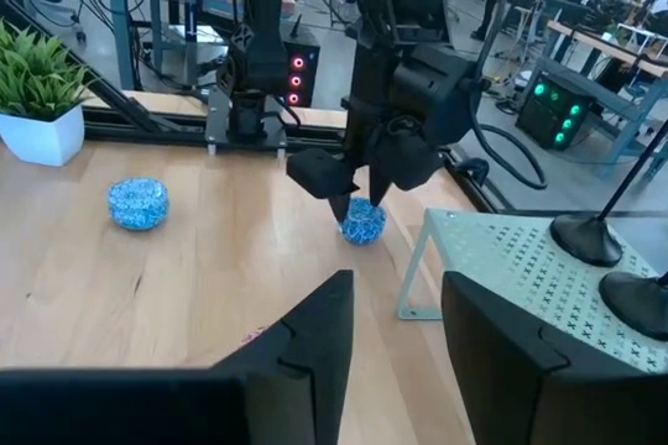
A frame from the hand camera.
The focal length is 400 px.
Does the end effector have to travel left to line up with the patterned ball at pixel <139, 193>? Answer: Yes
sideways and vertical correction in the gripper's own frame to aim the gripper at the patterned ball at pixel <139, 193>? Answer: Left by 0.267 m, down by 0.076 m
